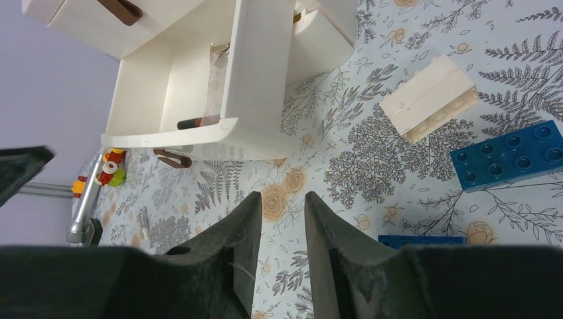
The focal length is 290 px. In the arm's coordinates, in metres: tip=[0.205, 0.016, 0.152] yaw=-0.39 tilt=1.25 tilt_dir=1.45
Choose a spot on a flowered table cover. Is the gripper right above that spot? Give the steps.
Flowered table cover: at (384, 179)
Where the gripper would land: (389, 218)
Error right in the image ≈ -0.001 m
Error up in the image ≈ 0.036 m
Image right, in the arm's axes = (cos(yaw), sin(yaw)) = (cos(-0.39), sin(-0.39)) = (0.925, -0.380)
Image up, in the arm's axes = (-sin(yaw), cos(yaw)) = (0.380, 0.925)
Move = error right * image right + error up * image up = -0.001 * (0.925, -0.380) + 0.036 * (0.380, 0.925) = (0.013, 0.034) m
Target = tip + move = (0.205, 0.016) + (0.013, 0.034) = (0.218, 0.050) m
Length of the move = sqrt(0.013^2 + 0.034^2) = 0.036 m
Lined up (within 0.02 m)? 0.036 >= 0.02, so no
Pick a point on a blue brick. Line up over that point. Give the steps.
Blue brick: at (514, 157)
Where the gripper would land: (389, 218)
Error right in the image ≈ 0.099 m
Error up in the image ≈ 0.033 m
Image right, in the arm's axes = (cos(yaw), sin(yaw)) = (cos(-0.39), sin(-0.39)) = (0.925, -0.380)
Image up, in the arm's axes = (-sin(yaw), cos(yaw)) = (0.380, 0.925)
Move = error right * image right + error up * image up = 0.099 * (0.925, -0.380) + 0.033 * (0.380, 0.925) = (0.104, -0.007) m
Target = tip + move = (0.205, 0.016) + (0.104, -0.007) = (0.309, 0.009) m
Length of the move = sqrt(0.104^2 + (-0.007)^2) = 0.104 m
Lined up already (within 0.02 m)? 0.104 >= 0.02, so no
